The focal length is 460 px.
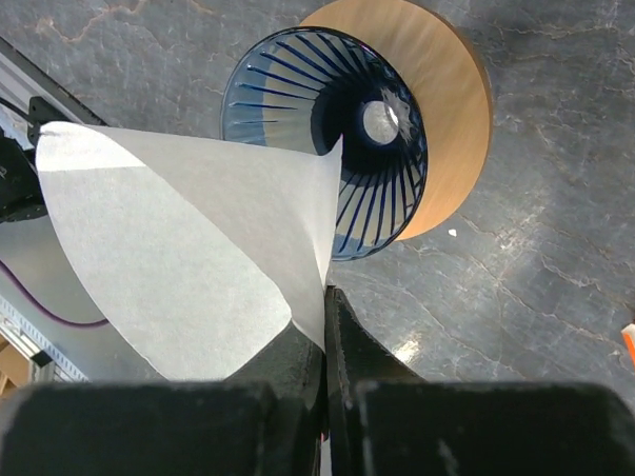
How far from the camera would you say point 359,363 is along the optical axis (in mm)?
84

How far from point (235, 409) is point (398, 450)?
1.2 cm

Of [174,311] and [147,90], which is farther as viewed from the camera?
[147,90]

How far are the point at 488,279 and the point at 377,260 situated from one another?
0.329 ft

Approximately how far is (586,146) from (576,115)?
23 mm

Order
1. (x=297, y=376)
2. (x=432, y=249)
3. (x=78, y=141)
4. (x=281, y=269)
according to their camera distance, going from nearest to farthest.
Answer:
(x=297, y=376), (x=281, y=269), (x=78, y=141), (x=432, y=249)

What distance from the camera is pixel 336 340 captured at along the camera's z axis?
0.10 m

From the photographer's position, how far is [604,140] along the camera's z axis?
300mm

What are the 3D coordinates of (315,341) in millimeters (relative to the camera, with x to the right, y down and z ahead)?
(0, 22, 97)

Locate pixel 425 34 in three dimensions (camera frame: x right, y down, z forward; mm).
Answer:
(47, -88, 196)

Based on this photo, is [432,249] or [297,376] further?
[432,249]

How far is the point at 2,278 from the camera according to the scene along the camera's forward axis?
0.82 metres

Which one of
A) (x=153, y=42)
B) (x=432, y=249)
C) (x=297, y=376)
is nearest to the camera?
(x=297, y=376)

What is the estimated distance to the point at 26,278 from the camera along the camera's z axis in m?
0.78

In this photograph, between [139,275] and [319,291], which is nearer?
[319,291]

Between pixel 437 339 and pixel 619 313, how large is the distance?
0.501ft

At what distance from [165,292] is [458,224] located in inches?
10.80

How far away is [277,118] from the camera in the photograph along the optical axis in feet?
0.73

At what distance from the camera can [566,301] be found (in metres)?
0.35

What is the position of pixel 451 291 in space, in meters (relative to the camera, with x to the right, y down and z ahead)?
(0.119, 0.047, 0.400)

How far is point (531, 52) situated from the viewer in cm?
30.2

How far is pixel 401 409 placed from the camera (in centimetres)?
3.2

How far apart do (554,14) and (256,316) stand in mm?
279
